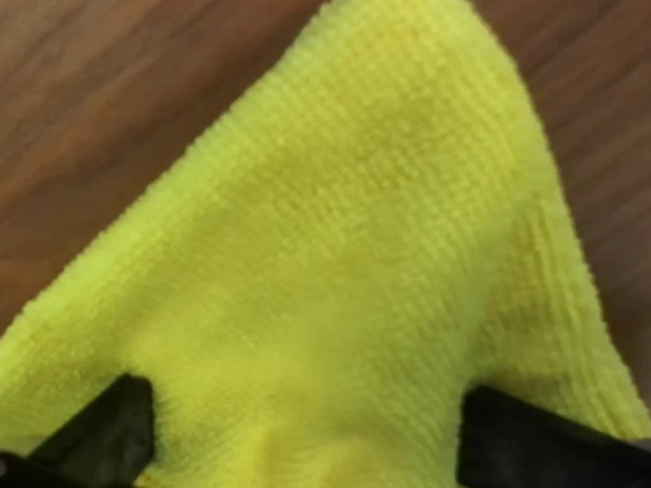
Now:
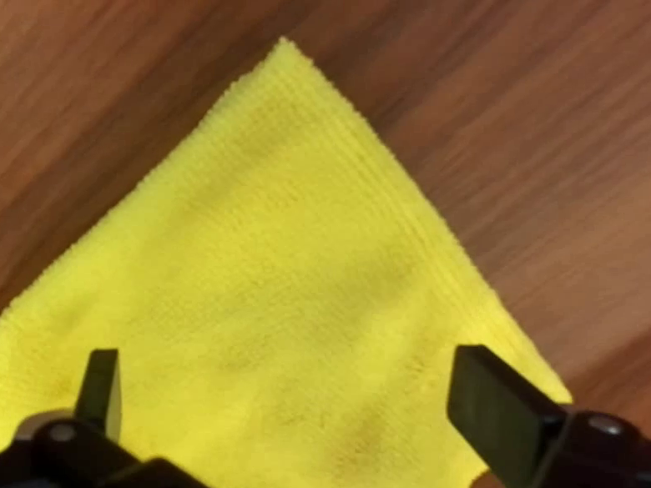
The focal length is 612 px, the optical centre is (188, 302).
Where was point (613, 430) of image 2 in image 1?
on the gripper
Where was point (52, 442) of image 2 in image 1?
on the gripper
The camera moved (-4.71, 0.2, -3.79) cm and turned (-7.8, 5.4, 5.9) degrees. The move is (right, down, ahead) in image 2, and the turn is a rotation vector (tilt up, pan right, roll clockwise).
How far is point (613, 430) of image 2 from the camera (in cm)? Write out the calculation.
Match in image 1: it moves with the camera, so can't triangulate
Depth ≈ 11.6 cm
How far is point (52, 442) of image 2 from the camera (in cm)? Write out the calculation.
Match in image 1: it moves with the camera, so can't triangulate
Depth ≈ 11.1 cm
